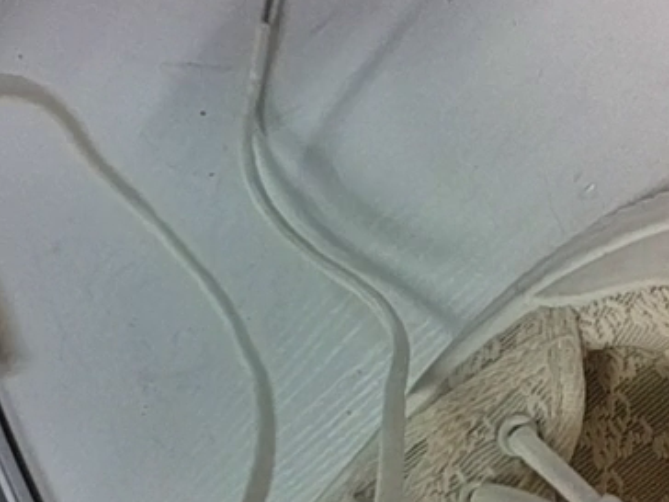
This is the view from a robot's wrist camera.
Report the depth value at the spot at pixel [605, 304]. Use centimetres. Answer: It's about 11.9 cm away.
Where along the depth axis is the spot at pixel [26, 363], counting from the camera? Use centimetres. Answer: I'd say 30.4 cm.
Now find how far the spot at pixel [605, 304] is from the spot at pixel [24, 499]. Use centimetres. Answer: Close to 30.1 cm.
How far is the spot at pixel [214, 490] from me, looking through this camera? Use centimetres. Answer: I'd say 22.8 cm.
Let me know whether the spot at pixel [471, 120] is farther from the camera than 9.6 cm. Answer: Yes
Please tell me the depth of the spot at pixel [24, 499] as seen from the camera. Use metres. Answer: Roughly 0.289 m.
